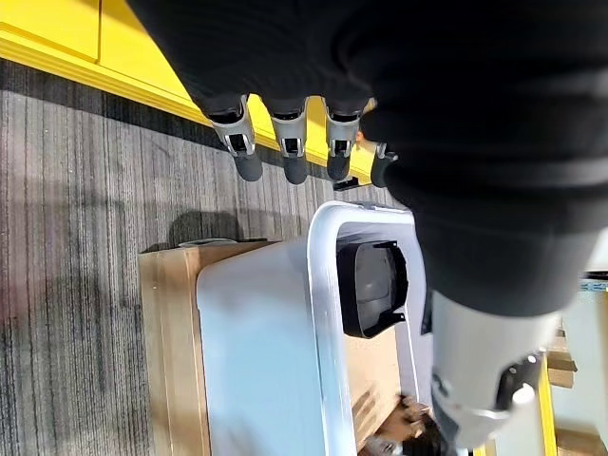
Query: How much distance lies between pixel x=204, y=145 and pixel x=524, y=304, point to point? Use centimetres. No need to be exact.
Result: Close to 73 cm.
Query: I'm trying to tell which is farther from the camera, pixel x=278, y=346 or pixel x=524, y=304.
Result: I'd go with pixel x=278, y=346.
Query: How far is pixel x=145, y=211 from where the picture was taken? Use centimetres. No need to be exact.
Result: It's roughly 57 cm from the lens.
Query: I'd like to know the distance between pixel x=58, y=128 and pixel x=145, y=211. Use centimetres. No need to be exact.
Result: Best guess: 18 cm.
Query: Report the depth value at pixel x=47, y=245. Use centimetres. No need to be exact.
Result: The camera is 46 cm from pixel x=47, y=245.
